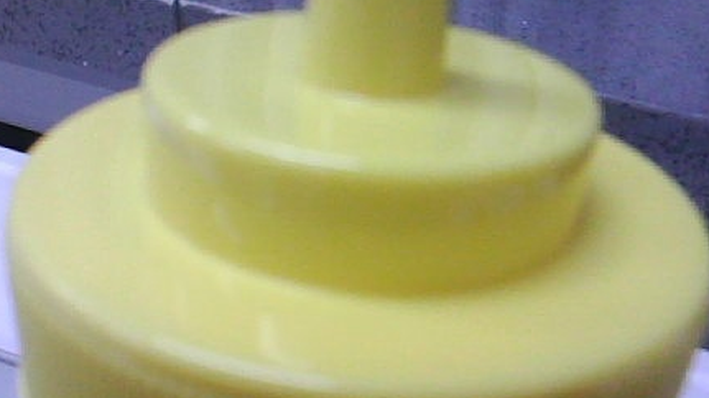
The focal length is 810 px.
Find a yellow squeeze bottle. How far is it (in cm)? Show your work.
Pixel: (362, 314)
Endpoints: (20, 315), (706, 315)
Size in the image = 706 − 20 = 686 px
Real size ≈ 5.2 cm
Distance from the camera = focal length × real size ÷ size in the image = 810 × 5.2 ÷ 686 = 6.1 cm
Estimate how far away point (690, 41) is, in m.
0.351
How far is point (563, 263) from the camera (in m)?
0.063
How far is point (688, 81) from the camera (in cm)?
31.0
